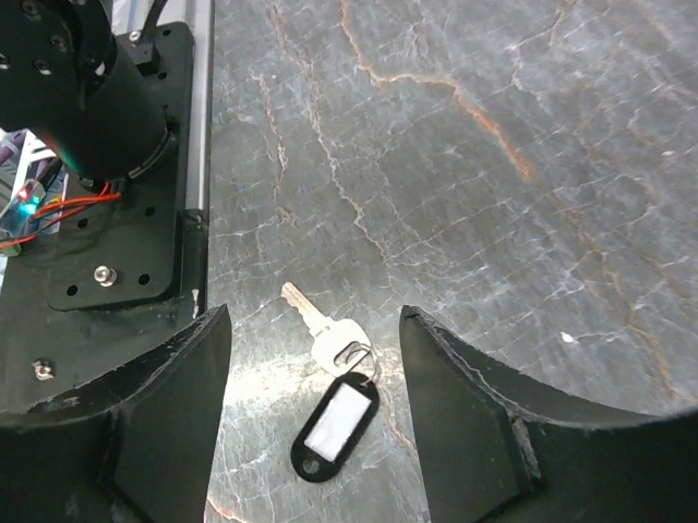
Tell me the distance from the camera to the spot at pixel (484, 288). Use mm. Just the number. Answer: 215
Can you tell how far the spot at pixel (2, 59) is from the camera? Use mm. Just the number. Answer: 172
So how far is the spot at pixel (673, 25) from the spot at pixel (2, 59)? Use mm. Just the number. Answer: 324
